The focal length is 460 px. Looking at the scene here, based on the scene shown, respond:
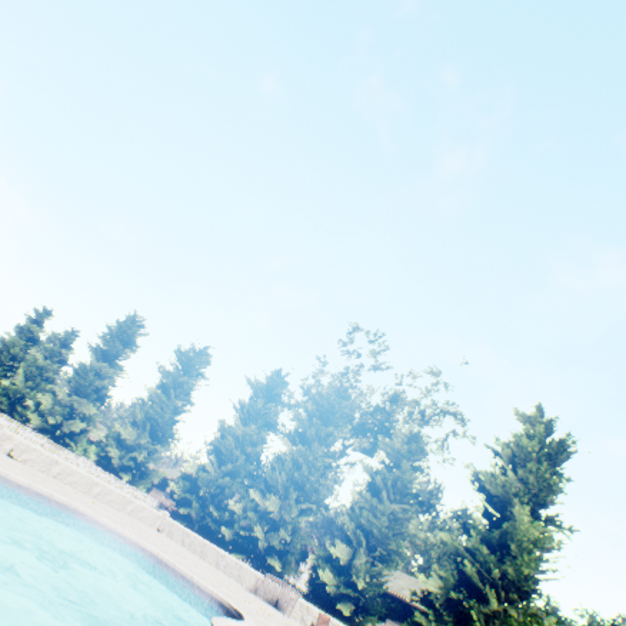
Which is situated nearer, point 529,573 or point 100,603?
point 100,603

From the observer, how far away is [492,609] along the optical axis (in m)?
18.8

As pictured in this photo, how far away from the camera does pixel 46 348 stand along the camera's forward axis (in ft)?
132

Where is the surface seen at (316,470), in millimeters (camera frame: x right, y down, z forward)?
(83, 8655, 24366)

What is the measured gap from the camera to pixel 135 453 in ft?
93.1

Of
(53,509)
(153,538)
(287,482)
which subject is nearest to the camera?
(53,509)

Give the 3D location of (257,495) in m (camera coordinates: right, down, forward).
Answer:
(-3.09, 10.08, 24.24)

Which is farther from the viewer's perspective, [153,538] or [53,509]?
[153,538]

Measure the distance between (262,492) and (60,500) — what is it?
13.1 meters

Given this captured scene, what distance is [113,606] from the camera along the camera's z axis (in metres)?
13.6

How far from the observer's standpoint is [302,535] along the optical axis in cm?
2322

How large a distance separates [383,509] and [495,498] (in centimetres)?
500

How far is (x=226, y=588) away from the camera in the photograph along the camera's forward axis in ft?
51.0

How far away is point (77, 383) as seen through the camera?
3446 cm

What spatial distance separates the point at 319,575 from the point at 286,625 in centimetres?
726

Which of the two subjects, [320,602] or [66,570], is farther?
[320,602]

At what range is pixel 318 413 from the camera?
87.1ft

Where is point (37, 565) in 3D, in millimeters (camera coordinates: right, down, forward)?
(-8690, 8013, 13114)

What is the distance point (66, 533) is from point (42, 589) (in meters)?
1.66

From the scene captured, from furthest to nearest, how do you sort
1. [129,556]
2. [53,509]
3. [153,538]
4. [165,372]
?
[165,372] → [153,538] → [129,556] → [53,509]

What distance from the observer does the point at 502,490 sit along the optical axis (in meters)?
21.1

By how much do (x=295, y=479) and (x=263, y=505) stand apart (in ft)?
7.20

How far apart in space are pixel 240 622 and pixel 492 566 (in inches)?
532
